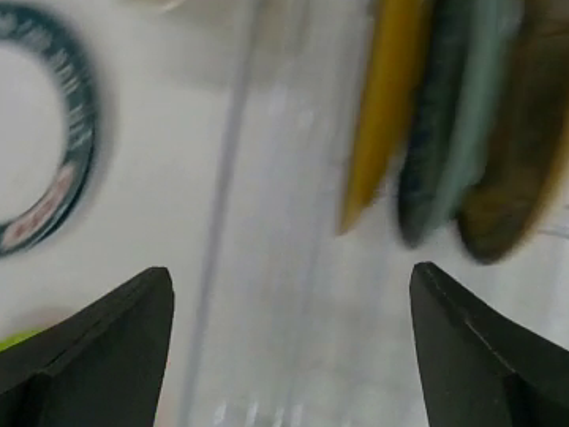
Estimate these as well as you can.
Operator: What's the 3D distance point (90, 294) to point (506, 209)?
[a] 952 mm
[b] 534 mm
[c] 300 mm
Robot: c
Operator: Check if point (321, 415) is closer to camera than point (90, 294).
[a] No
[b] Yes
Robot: b
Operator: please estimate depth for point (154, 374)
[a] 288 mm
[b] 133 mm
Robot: b
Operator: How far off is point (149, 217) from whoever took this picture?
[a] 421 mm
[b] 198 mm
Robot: a
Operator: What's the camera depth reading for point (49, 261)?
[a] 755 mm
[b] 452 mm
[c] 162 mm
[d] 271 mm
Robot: b
